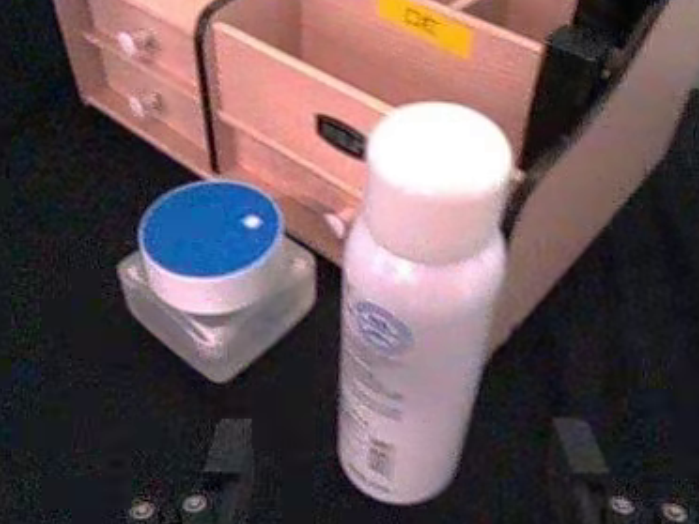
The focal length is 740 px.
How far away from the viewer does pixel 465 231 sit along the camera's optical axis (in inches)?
6.86

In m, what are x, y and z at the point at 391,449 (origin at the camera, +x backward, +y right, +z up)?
(-0.239, 0.014, -0.059)

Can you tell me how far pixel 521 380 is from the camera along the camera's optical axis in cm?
30.1

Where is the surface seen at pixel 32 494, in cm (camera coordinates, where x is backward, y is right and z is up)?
(-26.4, -11.0, -8.1)

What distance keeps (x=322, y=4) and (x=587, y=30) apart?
0.449ft

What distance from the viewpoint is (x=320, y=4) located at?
1.138ft

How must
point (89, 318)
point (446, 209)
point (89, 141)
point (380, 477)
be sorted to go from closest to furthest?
point (446, 209) → point (380, 477) → point (89, 318) → point (89, 141)

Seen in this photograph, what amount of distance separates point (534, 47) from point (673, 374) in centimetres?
14.4

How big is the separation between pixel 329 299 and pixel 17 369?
0.423 ft

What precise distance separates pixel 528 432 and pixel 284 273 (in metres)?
0.112

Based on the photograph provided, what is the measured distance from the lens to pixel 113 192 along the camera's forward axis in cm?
37.4

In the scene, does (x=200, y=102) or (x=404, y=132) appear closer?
(x=404, y=132)

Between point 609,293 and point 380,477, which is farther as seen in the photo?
point 609,293

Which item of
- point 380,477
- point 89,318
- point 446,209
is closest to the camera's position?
point 446,209

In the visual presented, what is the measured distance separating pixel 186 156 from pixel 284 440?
0.172 metres

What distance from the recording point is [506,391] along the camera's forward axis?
296 millimetres

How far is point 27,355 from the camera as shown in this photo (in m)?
0.304

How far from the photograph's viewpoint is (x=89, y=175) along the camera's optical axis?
15.05 inches

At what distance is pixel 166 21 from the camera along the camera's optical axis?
33.8 cm

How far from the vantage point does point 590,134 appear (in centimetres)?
26.5

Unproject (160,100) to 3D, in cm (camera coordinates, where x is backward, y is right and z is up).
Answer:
(-39.1, -10.0, 8.6)

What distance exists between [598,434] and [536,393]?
0.028 meters

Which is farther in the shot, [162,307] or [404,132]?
[162,307]
